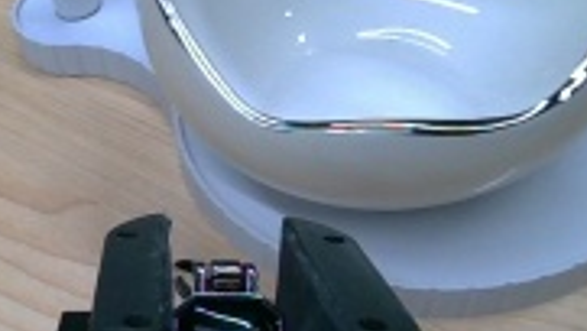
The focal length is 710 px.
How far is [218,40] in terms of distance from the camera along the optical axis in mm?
239

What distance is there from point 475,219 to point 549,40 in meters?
0.057

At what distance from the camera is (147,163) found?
10.13 inches

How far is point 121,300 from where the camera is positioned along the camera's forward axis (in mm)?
80

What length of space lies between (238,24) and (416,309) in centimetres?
11.0

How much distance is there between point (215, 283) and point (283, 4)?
6.33 inches

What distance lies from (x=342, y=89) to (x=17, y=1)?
0.156 metres

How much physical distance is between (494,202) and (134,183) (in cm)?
11.9

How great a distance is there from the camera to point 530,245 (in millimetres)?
217

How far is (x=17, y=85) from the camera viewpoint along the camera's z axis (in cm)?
28.8

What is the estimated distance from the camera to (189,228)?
0.779ft

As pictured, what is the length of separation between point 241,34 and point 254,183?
0.051 meters

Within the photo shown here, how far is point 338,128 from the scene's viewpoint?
0.167m

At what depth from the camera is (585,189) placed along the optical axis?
0.757 ft

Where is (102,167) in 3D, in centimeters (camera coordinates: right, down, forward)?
(-7.1, 0.0, 25.7)

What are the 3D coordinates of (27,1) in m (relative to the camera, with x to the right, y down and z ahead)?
(-0.117, -0.072, 0.303)

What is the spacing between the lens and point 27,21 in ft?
0.966

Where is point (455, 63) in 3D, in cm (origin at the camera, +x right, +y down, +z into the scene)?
(4.9, -3.1, 24.1)

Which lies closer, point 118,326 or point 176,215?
point 118,326
